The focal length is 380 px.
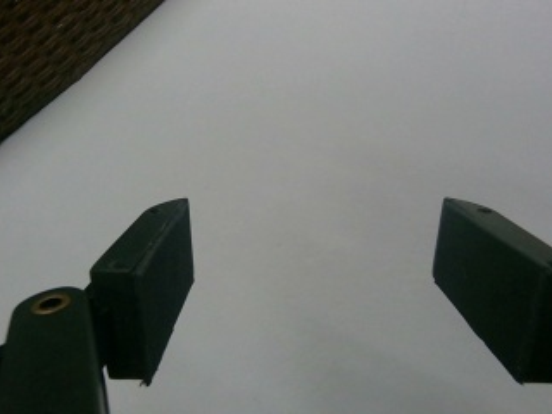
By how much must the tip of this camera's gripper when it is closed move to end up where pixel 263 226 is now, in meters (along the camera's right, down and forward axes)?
(-0.017, 0.005, 0.106)

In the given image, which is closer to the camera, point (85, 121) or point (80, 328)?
point (80, 328)

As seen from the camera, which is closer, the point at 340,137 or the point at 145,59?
the point at 340,137

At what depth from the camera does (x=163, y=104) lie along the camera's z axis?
0.320 meters

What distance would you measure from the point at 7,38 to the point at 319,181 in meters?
0.319

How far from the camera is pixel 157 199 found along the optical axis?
0.256 metres

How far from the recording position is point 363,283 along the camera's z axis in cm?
18.3

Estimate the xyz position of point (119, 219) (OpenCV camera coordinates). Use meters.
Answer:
(-0.106, 0.009, 0.255)

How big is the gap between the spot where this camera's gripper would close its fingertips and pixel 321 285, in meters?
0.084

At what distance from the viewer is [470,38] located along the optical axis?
0.259 m

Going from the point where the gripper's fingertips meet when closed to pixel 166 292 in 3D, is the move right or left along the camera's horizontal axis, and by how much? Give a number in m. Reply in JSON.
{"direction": "left", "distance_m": 0.034}

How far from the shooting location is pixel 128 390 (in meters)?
0.185

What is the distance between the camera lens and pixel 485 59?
0.799ft

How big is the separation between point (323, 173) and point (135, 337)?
0.172m

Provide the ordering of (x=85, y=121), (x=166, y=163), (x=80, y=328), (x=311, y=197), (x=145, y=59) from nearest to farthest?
(x=80, y=328) < (x=311, y=197) < (x=166, y=163) < (x=85, y=121) < (x=145, y=59)

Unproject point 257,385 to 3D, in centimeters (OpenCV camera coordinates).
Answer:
(-0.8, 8.1, 16.9)

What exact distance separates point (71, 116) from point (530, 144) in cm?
36.6

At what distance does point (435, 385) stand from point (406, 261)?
2.21 inches

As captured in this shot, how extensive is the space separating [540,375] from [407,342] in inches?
3.88

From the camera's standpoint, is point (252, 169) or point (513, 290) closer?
point (513, 290)

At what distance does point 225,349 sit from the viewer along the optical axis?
0.183 metres

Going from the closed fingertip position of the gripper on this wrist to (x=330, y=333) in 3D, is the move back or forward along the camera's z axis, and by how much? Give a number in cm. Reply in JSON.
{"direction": "forward", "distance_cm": 6.1}

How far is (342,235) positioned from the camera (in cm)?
20.1

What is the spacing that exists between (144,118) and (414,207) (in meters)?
0.231

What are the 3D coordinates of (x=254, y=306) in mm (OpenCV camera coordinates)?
(-11, 51, 192)

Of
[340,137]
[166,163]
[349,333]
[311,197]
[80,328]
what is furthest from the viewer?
[166,163]

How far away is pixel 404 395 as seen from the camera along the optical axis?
0.496ft
